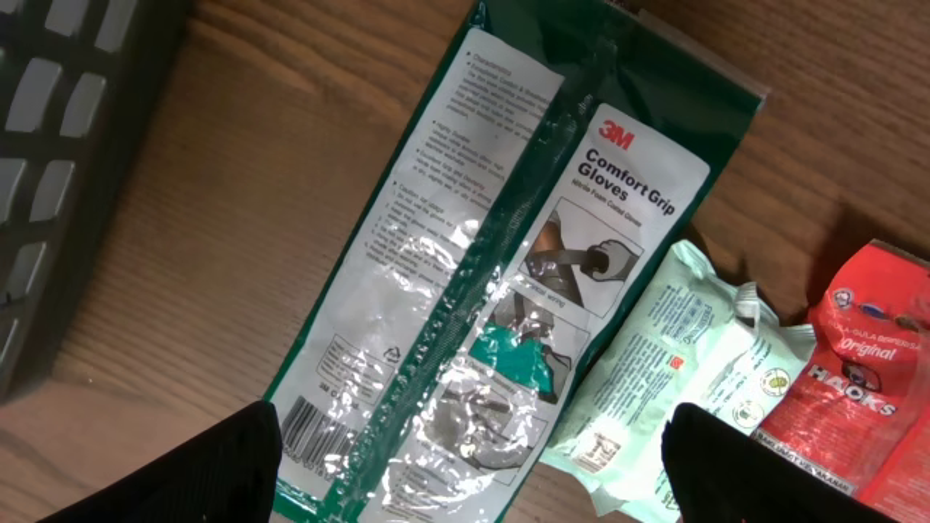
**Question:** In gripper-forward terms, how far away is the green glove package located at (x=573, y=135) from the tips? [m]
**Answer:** 0.144 m

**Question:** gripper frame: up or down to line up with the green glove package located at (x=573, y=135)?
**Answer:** up

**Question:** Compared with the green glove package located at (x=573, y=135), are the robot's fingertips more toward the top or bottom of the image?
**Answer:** bottom

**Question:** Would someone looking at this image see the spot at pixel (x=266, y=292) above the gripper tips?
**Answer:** yes

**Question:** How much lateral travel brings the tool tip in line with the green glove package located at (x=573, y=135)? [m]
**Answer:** 0.047 m right

